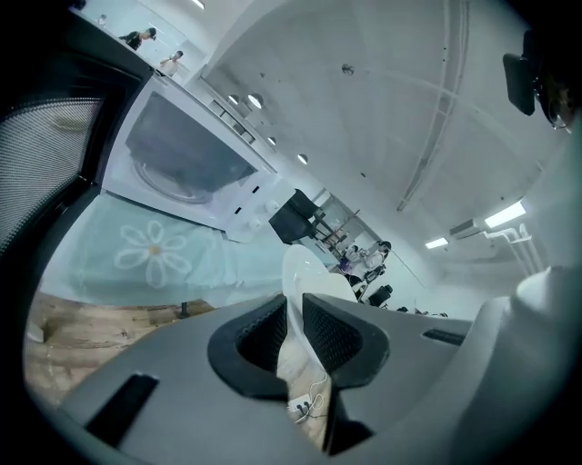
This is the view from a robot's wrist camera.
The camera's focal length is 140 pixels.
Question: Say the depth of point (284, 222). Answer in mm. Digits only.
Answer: 891

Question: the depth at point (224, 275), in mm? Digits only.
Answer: 291

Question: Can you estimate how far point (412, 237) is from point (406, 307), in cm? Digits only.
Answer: 251.1

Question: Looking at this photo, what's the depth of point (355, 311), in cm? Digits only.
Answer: 7.1

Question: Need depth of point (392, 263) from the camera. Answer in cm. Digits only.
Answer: 409.6

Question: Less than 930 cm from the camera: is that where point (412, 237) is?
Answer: Yes.

